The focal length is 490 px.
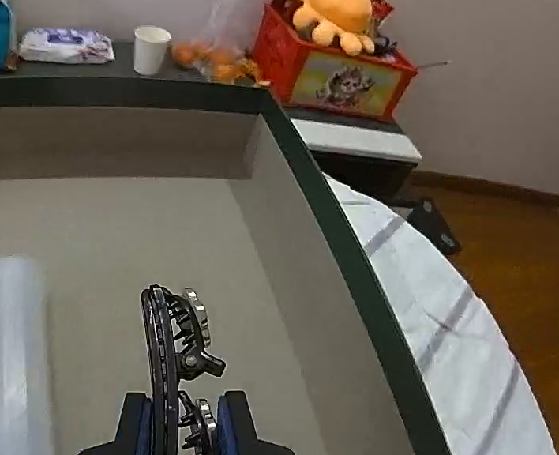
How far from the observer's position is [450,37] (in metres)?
1.315

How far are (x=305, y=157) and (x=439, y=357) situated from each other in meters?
0.136

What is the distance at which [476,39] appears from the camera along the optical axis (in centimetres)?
135.5

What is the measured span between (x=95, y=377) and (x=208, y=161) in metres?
0.153

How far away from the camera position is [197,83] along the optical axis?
26.5cm

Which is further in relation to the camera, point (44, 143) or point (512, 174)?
point (512, 174)

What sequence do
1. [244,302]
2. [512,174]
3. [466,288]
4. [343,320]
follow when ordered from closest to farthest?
1. [343,320]
2. [244,302]
3. [466,288]
4. [512,174]

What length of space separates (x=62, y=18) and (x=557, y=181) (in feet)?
7.216

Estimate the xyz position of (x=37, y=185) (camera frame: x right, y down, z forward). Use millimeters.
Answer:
(-132, -26, 244)

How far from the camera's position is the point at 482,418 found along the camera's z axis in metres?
0.248

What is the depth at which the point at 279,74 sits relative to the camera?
1.022 m

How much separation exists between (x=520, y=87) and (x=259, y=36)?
1.043 m

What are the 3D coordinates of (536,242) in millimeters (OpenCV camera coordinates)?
(1162, 36, 1965)

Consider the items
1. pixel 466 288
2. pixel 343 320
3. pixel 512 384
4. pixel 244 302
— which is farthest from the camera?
pixel 466 288

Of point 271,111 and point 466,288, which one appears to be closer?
point 271,111

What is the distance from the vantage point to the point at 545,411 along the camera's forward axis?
1.297m

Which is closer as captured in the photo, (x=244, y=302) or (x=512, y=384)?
(x=244, y=302)

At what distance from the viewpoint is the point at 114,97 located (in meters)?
0.249

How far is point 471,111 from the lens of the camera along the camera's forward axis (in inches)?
62.49

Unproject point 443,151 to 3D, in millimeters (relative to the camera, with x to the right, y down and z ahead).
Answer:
(604, -283, 1696)

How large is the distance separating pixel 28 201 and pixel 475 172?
188.5 cm

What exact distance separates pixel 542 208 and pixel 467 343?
231.7 cm

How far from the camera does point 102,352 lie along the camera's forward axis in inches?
7.64
